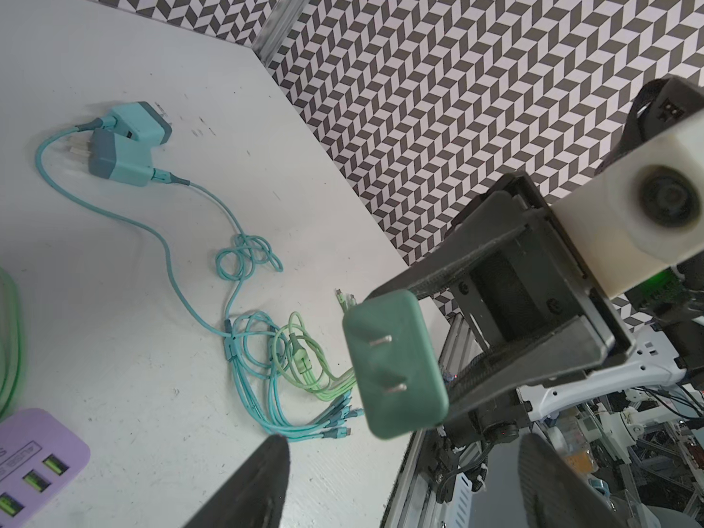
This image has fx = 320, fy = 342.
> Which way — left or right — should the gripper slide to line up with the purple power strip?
left
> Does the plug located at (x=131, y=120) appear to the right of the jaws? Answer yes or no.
No.
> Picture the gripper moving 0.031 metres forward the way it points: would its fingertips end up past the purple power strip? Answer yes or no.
No.
